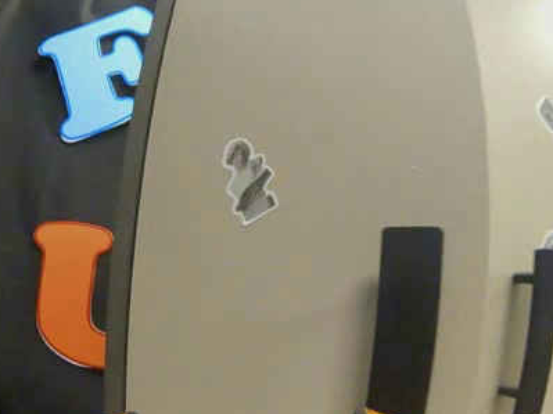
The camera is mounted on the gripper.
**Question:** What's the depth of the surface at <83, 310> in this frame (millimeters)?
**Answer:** 746 millimeters

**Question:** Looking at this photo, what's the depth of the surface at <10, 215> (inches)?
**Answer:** 29.9 inches

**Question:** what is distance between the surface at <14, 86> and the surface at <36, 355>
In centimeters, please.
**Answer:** 63.9 centimeters

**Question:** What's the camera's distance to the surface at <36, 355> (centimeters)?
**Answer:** 71.3 centimeters

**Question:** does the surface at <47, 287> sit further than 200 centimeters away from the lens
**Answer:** No

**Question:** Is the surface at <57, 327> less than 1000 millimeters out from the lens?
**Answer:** Yes

